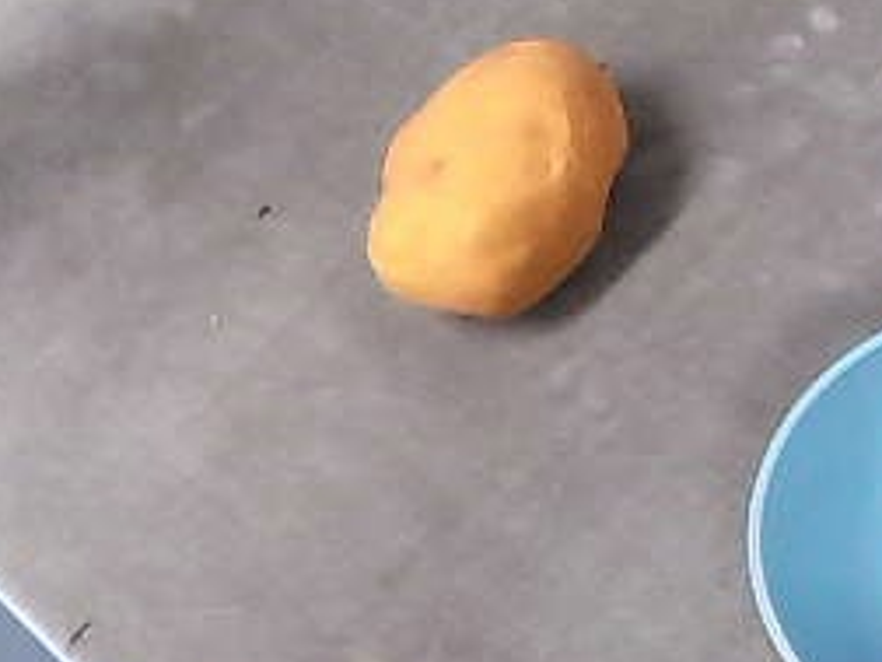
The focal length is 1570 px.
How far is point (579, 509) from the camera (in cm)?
44.6
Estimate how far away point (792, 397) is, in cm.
43.7
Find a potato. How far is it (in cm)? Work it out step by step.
Position in the image: (505, 162)
Edges: (454, 311), (545, 38)
Span in the image = sqrt((545 - 454)**2 + (311 - 38)**2) = 288 px
Physical span ~ 8.5 cm
Distance from the camera = focal length * physical span / span in the image = 1570 * 8.5 / 288 = 46.3 cm
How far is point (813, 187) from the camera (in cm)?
46.4
